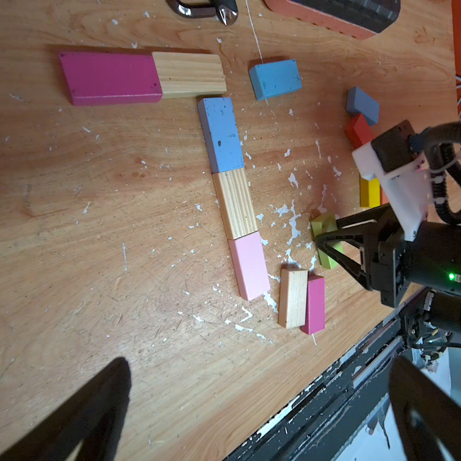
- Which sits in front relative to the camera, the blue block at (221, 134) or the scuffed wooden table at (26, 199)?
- The scuffed wooden table
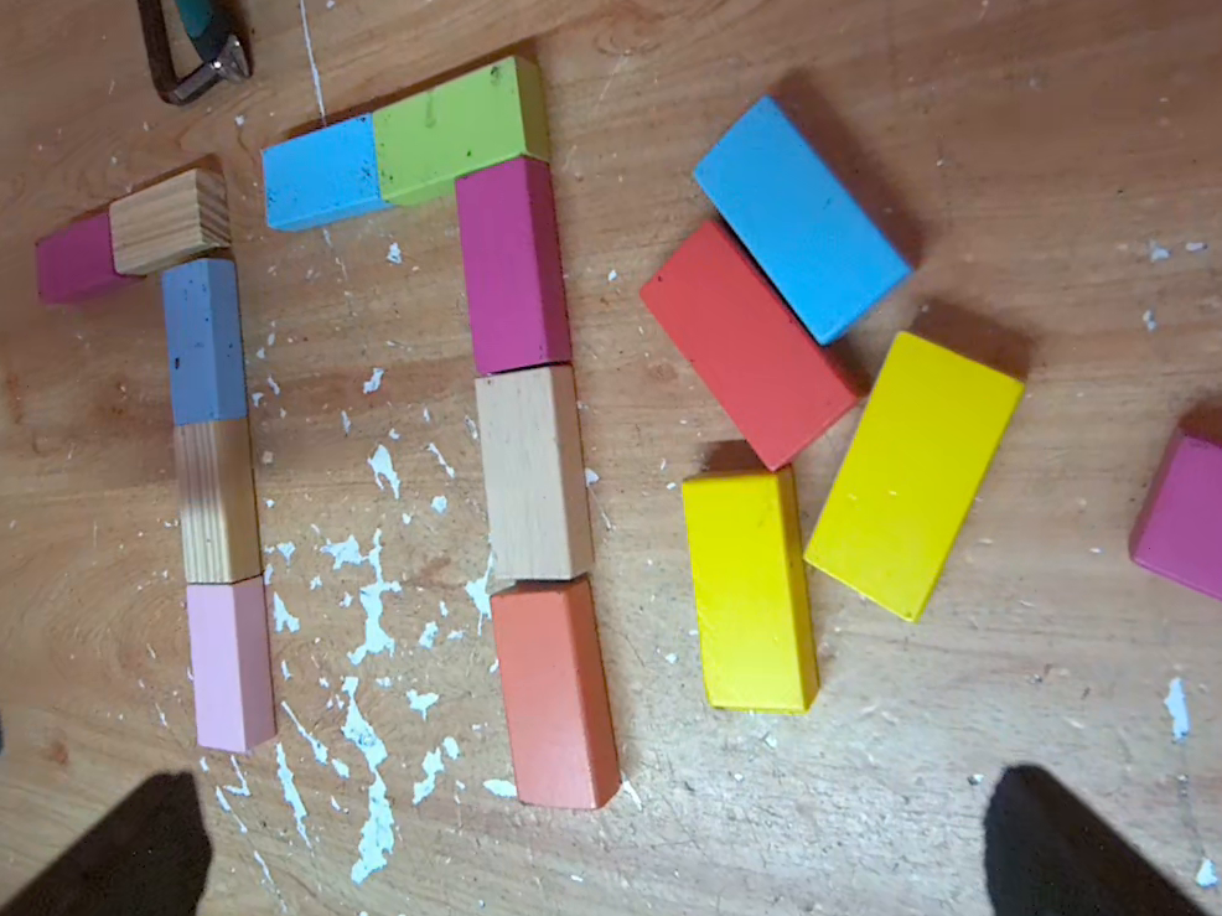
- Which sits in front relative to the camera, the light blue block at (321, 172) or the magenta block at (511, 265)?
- The magenta block
